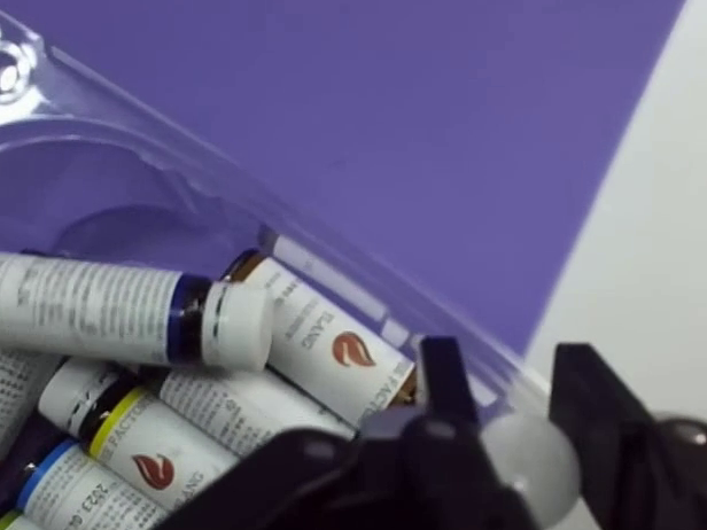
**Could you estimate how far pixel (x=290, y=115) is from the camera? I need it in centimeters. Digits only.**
25.4

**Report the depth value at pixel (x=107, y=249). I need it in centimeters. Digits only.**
25.5

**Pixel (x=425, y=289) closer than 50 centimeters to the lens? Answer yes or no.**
yes

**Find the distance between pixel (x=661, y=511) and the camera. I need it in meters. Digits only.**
0.112

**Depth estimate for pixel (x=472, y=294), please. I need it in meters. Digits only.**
0.250

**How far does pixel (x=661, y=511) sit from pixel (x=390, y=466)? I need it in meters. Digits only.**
0.039

